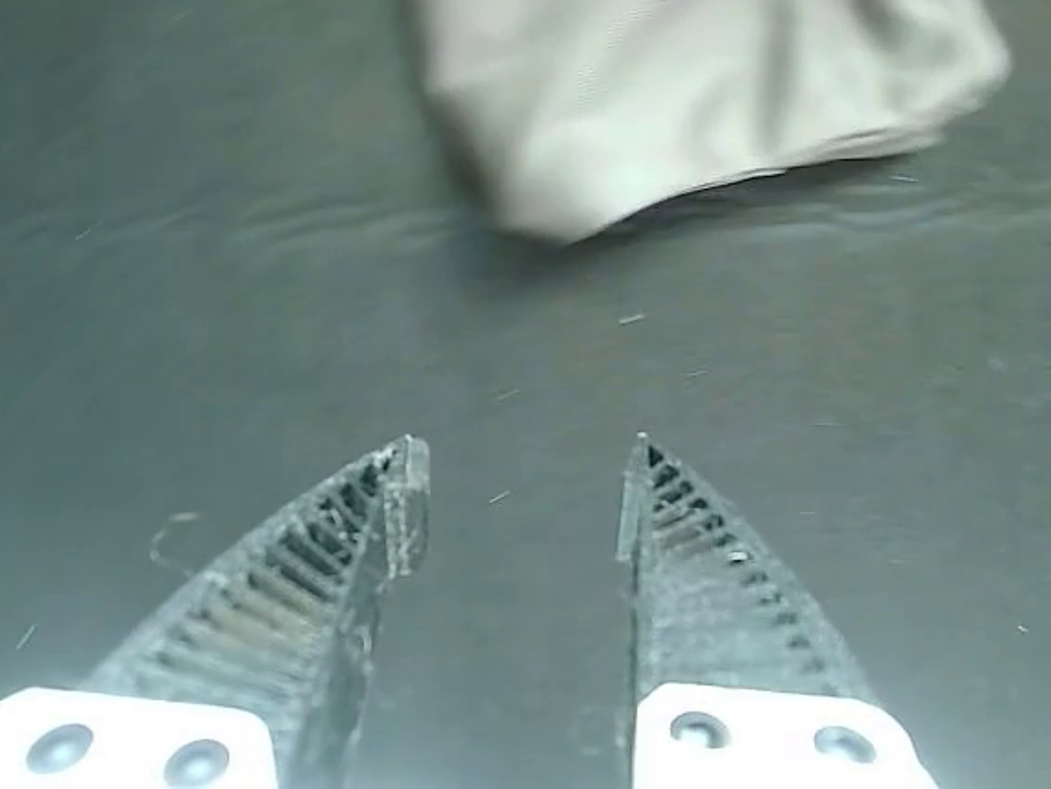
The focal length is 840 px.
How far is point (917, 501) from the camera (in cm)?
31.1
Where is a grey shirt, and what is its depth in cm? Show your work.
Pixel: (682, 52)
Edges: (422, 72), (1007, 72)
Span in the image = 1007 − 422 = 585 px
Real span ≈ 21.4 cm
Depth = focal length × real span / span in the image = 840 × 21.4 / 585 = 30.7 cm
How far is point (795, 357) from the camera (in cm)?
30.4
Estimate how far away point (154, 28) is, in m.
0.275
